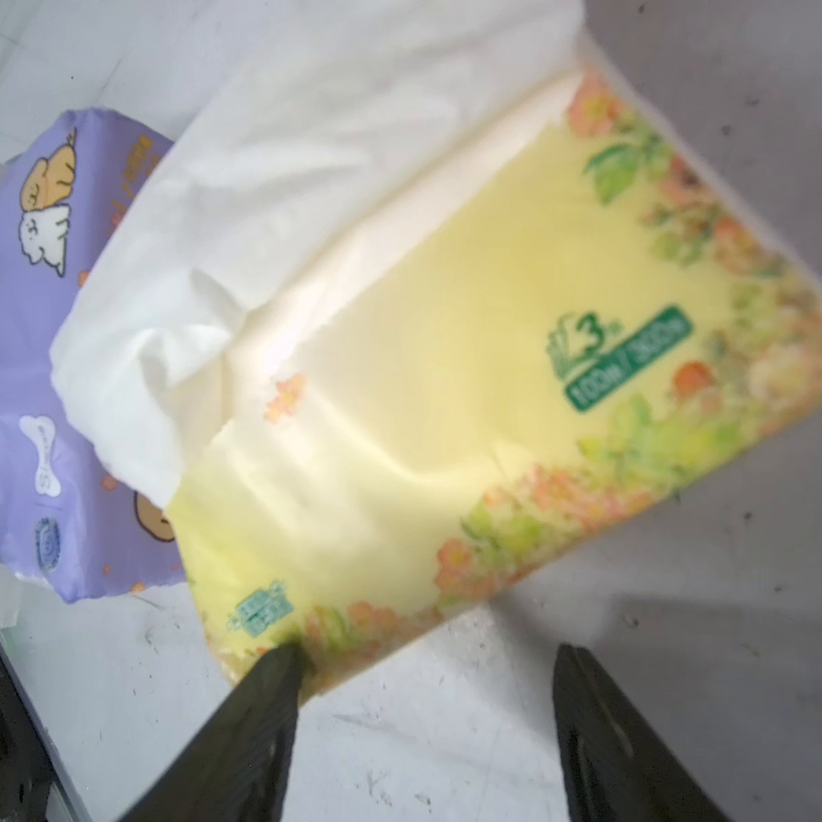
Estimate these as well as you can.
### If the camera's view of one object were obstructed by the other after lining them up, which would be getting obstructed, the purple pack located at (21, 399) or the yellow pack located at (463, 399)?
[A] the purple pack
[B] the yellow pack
[A]

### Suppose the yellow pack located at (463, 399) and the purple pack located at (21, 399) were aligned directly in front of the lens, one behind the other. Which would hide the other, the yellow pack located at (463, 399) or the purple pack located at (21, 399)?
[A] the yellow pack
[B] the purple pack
[A]

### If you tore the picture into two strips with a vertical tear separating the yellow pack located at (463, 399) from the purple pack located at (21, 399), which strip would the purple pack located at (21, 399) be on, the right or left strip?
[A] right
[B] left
[B]

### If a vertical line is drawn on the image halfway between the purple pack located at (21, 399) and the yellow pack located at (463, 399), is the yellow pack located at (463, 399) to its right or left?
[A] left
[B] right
[B]

